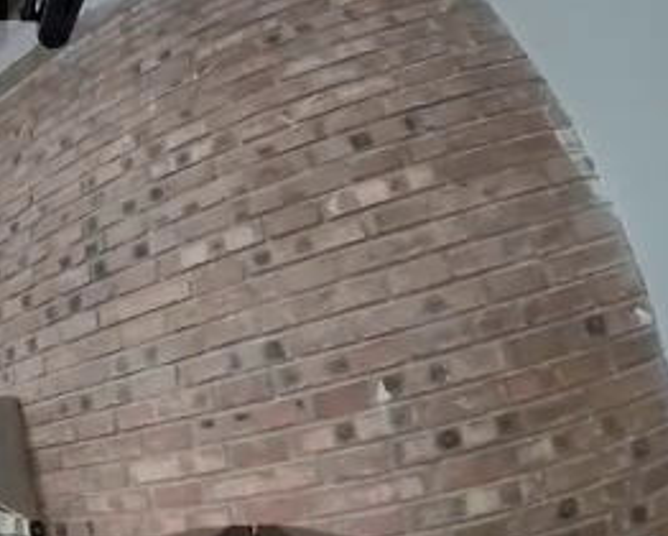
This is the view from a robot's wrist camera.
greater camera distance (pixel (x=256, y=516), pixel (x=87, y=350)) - pixel (x=87, y=350)
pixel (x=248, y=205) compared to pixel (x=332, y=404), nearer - pixel (x=332, y=404)
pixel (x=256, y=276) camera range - 72.8 centimeters
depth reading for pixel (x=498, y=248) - 69.4 centimeters
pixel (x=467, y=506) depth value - 58.1 centimeters
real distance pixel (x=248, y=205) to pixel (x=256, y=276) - 15.1 centimeters
